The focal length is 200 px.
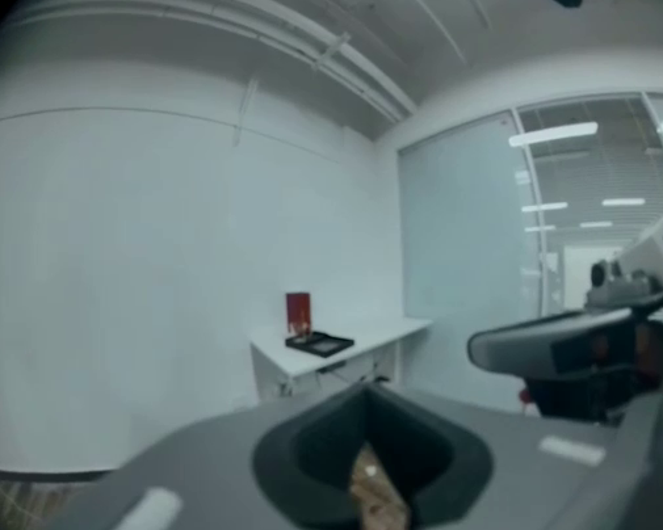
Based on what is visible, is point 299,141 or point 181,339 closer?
point 181,339

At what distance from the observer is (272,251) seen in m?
1.307

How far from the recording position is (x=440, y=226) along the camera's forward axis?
4.724 ft

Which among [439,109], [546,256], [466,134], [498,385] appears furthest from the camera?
[439,109]

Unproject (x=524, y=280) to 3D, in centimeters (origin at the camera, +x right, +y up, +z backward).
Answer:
(124.3, -6.8, -92.5)

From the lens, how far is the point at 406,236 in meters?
1.681

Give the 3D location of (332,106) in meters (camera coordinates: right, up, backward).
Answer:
(-0.037, 1.580, -1.736)

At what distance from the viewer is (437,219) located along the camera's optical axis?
1.460 metres

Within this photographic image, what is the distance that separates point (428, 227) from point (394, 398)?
1.681m

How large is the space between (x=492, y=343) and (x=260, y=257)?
4.244 ft

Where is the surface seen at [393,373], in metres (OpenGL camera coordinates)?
(0.521, -0.949, -1.513)

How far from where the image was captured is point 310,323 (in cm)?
123.5

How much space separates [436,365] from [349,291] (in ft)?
3.205

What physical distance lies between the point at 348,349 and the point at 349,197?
52.46 inches

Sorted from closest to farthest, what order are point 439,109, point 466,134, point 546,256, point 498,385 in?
point 546,256 < point 498,385 < point 466,134 < point 439,109

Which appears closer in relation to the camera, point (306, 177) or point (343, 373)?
point (343, 373)

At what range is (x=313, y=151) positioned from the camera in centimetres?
155.4

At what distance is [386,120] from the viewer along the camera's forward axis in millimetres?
1915

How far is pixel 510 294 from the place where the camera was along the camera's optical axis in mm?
992

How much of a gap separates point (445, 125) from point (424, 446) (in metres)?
2.092

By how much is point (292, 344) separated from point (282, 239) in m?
0.712

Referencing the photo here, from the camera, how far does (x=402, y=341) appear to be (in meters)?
1.635

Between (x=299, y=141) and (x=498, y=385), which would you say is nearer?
(x=498, y=385)
